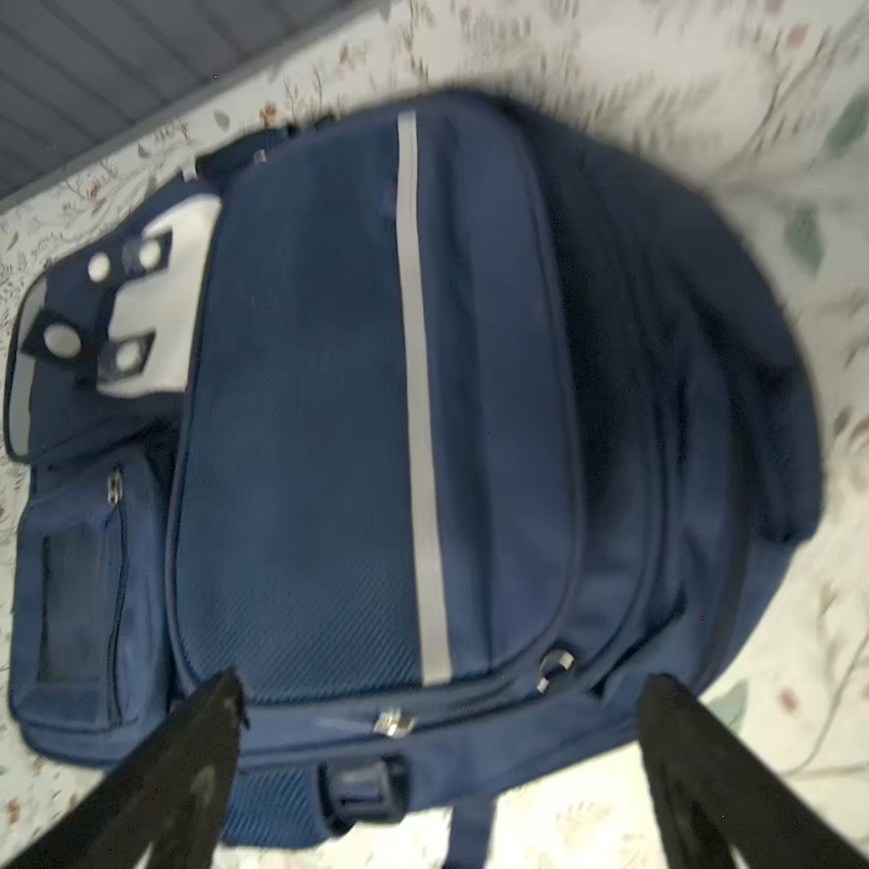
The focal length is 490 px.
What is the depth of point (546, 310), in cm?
17.9
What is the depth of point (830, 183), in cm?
22.9
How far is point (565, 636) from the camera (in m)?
0.17
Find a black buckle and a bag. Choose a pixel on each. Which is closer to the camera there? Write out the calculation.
Black buckle: pixel (368, 788), depth ≈ 22.4 cm
Bag: pixel (465, 360), depth ≈ 18.4 cm
Compare the depths: 18.4 < 22.4
Answer: bag
